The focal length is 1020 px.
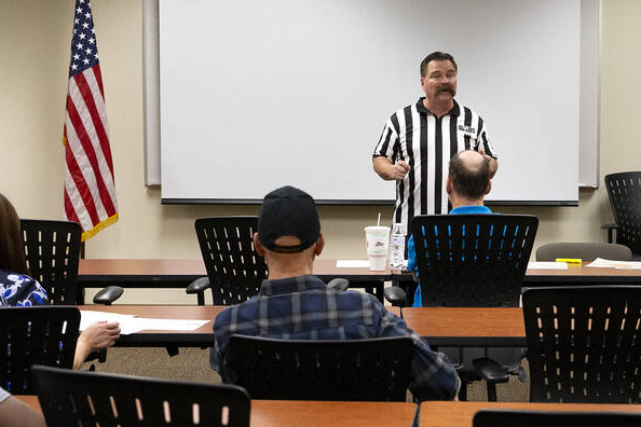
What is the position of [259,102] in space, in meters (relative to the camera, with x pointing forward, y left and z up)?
(7.23, 0.43, 0.78)

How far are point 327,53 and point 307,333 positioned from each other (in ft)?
16.0

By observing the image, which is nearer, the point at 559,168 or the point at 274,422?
the point at 274,422

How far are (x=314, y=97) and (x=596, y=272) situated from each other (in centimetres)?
299

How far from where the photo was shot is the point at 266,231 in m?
2.61

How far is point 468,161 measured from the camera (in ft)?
14.4

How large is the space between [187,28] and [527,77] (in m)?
2.40

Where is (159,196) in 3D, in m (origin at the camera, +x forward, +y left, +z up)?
(7.52, 1.17, 0.12)

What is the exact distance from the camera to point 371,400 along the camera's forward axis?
2.48 metres

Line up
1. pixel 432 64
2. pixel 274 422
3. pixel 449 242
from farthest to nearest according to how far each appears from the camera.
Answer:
pixel 432 64
pixel 449 242
pixel 274 422

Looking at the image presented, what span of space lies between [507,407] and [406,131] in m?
3.96

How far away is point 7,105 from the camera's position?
7.54m

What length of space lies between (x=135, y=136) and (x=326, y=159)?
1.41 m

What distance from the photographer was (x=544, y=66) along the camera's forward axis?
6.98 m

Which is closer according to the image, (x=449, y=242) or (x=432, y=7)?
(x=449, y=242)

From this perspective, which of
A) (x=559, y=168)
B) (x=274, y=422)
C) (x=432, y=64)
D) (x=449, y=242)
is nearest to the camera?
(x=274, y=422)

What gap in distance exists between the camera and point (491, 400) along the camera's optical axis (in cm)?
380

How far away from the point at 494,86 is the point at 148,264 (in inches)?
120

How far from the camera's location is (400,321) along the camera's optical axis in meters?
2.59

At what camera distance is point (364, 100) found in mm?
7163

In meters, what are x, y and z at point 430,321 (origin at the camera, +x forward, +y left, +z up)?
(3.49, -0.38, -0.37)

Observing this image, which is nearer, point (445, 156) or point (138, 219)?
point (445, 156)

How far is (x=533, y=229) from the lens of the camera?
159 inches
